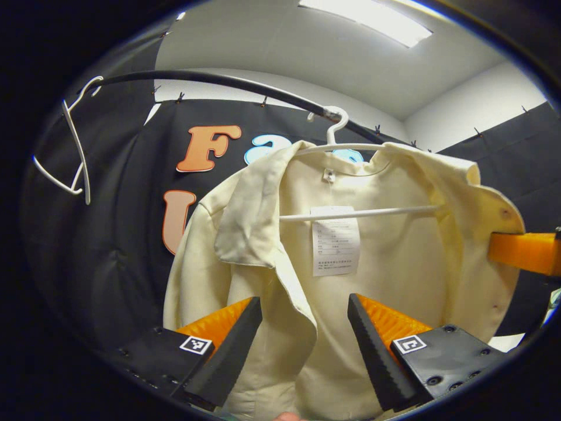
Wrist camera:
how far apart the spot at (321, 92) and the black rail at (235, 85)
About 2.153 m
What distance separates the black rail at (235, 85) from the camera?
About 0.198 m
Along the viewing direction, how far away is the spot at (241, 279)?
About 0.182 m
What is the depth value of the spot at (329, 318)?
About 0.187 m
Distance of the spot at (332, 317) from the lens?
About 0.187 m
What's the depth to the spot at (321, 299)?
About 0.197 m
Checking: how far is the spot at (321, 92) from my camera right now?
About 1.761 m
